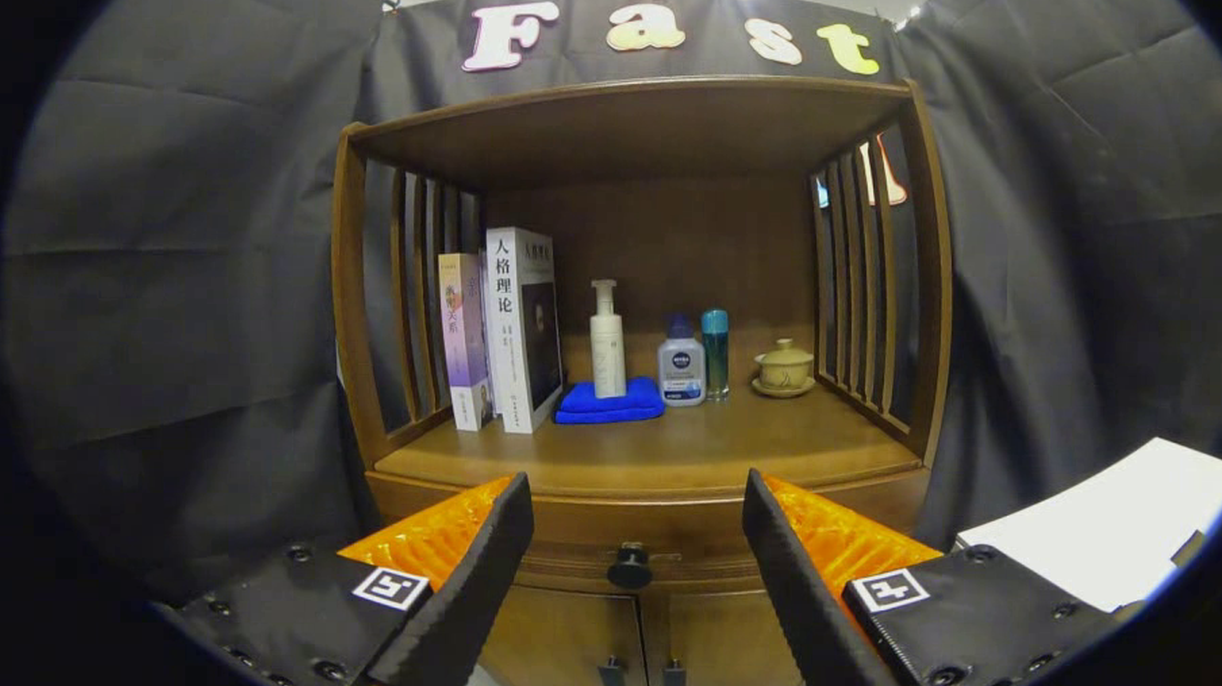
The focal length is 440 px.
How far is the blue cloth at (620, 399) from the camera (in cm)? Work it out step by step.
Real size ~ 12.4 cm
Edge pixels: (560, 406), (659, 396)
Apparent size = sqrt((659 - 560)**2 + (406 - 396)**2) = 100 px
Distance = focal length * real size / apparent size = 440 * 12.4 / 100 = 54.6 cm
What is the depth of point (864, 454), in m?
0.367
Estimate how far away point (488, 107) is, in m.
0.343
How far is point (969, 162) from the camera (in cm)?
96.4
